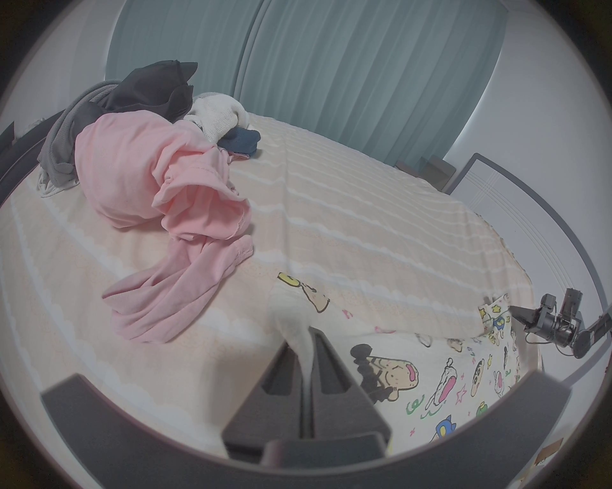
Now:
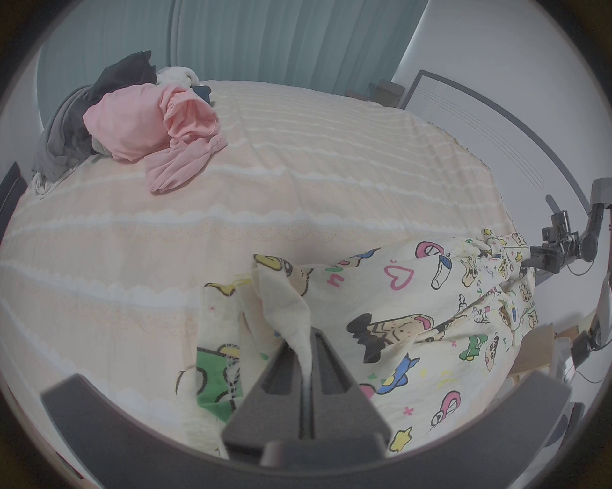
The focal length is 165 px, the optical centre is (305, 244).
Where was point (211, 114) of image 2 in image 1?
[238, 200]
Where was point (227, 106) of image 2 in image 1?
[275, 163]
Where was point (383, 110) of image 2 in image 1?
[436, 196]
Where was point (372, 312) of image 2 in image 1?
moved
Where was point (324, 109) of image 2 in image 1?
[381, 190]
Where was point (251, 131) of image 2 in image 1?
[294, 229]
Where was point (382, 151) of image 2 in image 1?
[442, 274]
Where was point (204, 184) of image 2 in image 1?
[196, 357]
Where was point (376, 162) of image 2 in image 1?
[438, 303]
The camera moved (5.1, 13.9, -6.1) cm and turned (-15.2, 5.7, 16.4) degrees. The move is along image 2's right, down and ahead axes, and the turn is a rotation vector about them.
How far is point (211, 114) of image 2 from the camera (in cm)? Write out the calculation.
Match in image 1: (238, 200)
Lens distortion: too large to triangulate
Depth by eye ≈ 18.1 cm
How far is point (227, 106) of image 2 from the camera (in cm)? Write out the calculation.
Match in image 1: (275, 163)
Lens distortion: too large to triangulate
Depth by eye ≈ 33.0 cm
